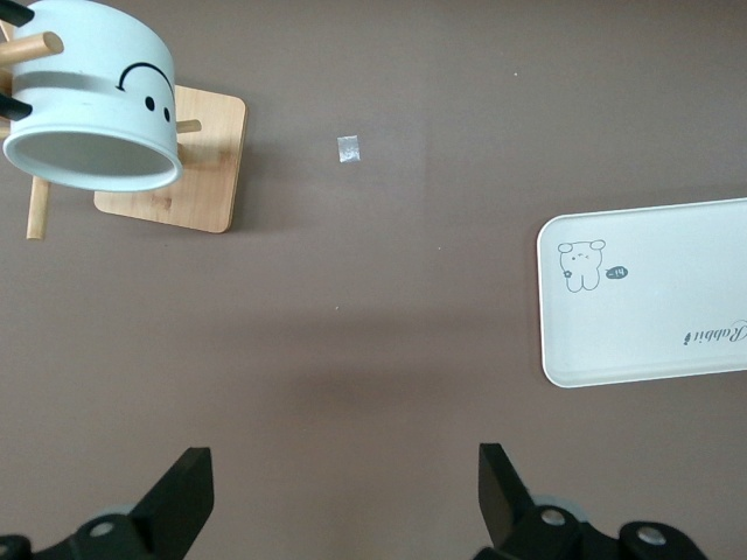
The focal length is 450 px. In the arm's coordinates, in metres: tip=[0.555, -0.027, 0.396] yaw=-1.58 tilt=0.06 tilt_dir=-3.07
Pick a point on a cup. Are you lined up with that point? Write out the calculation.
Cup: pixel (95, 111)
Spot straight below the gripper: (367, 288)
Gap right in the picture ≈ -0.138 m
Gap up in the picture ≈ 0.146 m
Picture right, in the arm's axes = (cos(yaw), sin(yaw)) = (cos(-1.58), sin(-1.58)) = (-0.009, -1.000)
Picture up, in the arm's axes = (-sin(yaw), cos(yaw)) = (1.000, -0.009)
Move = gap right × picture right + gap up × picture up = -0.138 × (-0.009, -1.000) + 0.146 × (1.000, -0.009) = (0.147, 0.137) m
Target = tip + move = (0.555, -0.027) + (0.147, 0.137) = (0.702, 0.110) m
Length of the move = √(0.147² + 0.137²) = 0.201 m
Lined up (within 0.02 m)? 0.201 ≥ 0.02, so no
